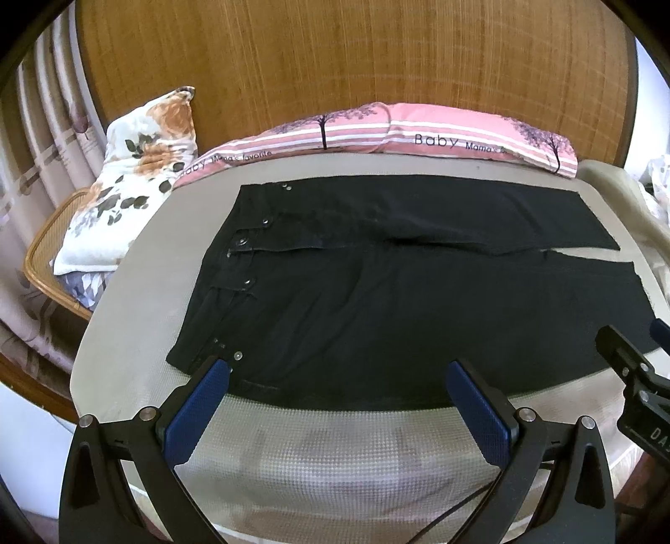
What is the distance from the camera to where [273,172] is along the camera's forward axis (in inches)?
19.27

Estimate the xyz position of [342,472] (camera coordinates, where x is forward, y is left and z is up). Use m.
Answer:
(0.167, -0.005, -0.153)

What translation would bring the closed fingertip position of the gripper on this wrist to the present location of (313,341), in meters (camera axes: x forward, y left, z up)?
(0.114, 0.022, -0.023)

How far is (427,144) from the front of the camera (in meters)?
0.45

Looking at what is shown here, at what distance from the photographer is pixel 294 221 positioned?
0.35 metres

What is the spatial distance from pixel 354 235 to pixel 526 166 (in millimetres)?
510

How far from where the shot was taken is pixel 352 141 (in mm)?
476

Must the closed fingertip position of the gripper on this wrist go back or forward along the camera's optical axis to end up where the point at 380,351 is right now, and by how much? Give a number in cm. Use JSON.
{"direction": "forward", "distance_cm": 10.3}

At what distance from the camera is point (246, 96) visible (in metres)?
0.55

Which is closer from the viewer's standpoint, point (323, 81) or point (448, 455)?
point (448, 455)

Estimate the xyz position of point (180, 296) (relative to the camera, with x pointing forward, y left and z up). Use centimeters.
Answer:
(31.0, 21.6, -2.0)

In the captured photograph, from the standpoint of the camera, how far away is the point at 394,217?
13.32 inches

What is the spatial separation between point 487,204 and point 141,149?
910mm

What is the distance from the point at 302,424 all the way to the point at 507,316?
0.24 metres

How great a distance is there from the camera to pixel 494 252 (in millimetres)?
292

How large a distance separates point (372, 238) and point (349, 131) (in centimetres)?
29.5

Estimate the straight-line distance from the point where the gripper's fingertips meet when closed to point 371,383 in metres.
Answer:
0.10

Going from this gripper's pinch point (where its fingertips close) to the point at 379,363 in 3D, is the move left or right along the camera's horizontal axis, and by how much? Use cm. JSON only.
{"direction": "right", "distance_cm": 4.0}

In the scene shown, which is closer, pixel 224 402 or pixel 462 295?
pixel 224 402

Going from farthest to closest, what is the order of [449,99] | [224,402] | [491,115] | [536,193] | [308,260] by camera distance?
[449,99] > [491,115] > [536,193] > [308,260] > [224,402]

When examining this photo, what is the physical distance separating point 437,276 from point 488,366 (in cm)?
11.8

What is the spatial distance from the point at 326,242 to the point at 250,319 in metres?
0.13

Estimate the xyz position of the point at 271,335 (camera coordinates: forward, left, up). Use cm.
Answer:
(25.1, 6.5, -5.4)

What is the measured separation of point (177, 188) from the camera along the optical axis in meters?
0.54

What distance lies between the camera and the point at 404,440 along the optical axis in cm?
17.9

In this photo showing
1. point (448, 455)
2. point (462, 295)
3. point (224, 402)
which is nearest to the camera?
point (448, 455)

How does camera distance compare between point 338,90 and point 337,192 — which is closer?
point 337,192
